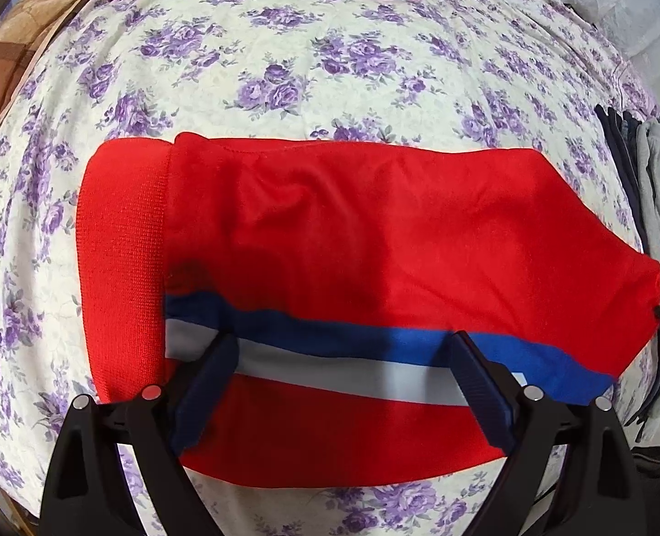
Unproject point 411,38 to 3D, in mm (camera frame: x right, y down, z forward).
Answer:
(72, -209, 185)

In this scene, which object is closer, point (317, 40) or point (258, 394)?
point (258, 394)

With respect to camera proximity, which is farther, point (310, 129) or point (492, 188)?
point (310, 129)

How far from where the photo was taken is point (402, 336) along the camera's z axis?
4.62 inches

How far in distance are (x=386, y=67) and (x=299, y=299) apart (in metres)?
0.18

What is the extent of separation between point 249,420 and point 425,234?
112 mm

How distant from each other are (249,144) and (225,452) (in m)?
0.14

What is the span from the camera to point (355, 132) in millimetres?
155

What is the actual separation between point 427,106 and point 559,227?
4.80 inches

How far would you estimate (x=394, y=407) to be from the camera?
0.360 feet

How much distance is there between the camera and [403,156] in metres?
0.13

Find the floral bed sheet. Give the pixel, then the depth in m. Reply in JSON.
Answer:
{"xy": [297, 50], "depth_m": 0.163}

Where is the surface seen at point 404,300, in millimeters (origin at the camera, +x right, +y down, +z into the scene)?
(33, 14, 120)

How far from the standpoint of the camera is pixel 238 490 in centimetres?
9.6

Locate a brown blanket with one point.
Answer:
(16, 64)

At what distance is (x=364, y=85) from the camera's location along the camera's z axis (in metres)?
0.17

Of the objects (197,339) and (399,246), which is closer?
(197,339)

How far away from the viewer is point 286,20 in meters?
0.17

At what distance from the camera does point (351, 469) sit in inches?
3.86

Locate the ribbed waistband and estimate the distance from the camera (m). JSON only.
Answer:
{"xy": [120, 256], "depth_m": 0.080}
